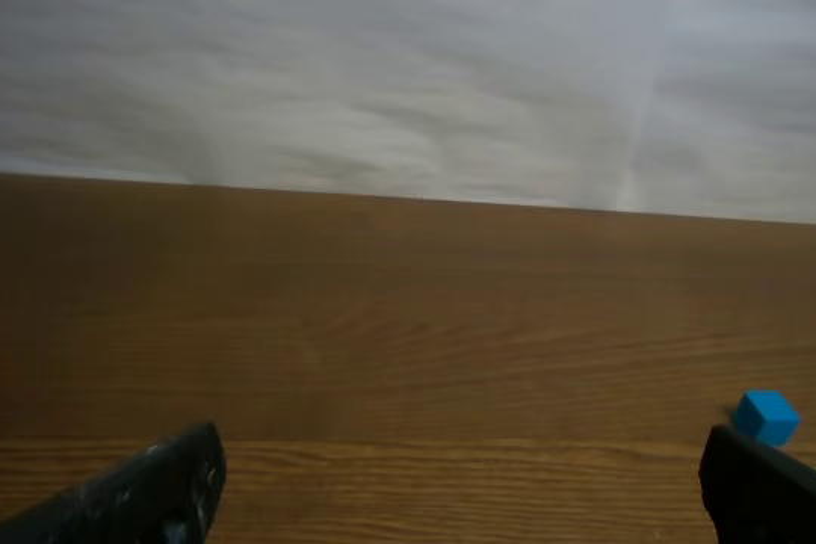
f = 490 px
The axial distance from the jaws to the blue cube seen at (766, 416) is 18.7 centimetres.
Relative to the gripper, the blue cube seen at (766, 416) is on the right.
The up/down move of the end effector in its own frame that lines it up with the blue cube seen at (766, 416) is 15.4 centimetres down.
